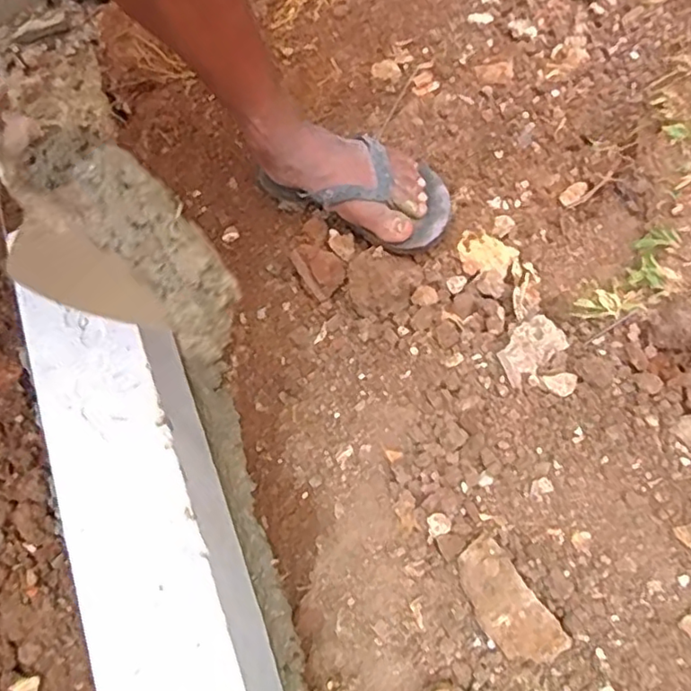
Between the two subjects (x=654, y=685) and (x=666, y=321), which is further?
(x=666, y=321)

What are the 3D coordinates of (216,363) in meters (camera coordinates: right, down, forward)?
(-0.145, 0.021, 0.696)

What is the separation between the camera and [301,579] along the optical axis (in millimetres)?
570

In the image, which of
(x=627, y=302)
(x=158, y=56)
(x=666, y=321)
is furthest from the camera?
(x=158, y=56)

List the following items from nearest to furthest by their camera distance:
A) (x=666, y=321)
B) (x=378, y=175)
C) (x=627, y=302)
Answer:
(x=666, y=321), (x=627, y=302), (x=378, y=175)

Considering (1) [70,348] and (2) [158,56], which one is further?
(2) [158,56]

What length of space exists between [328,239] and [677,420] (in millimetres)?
390

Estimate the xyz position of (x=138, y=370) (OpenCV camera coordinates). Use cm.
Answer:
(-18.2, 2.2, 54.4)

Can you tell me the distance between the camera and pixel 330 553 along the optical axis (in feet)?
1.81

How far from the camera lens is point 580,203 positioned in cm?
60.9

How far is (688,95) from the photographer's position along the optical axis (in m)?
0.54

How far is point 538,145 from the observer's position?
2.173ft

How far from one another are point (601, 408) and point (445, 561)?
173mm

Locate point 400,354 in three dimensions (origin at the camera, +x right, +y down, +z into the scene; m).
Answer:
(0.054, 0.009, 0.600)

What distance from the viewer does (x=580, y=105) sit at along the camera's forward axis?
2.137ft

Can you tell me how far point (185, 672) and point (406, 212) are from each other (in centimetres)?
45.0

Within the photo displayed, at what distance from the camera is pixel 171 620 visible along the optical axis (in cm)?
45.7

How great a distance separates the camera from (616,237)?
590mm

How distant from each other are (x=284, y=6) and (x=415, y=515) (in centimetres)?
67.9

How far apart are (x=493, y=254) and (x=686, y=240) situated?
16.8 centimetres

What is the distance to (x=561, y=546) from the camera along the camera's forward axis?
0.45 meters

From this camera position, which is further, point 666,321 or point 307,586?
point 307,586

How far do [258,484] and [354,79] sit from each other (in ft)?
1.61
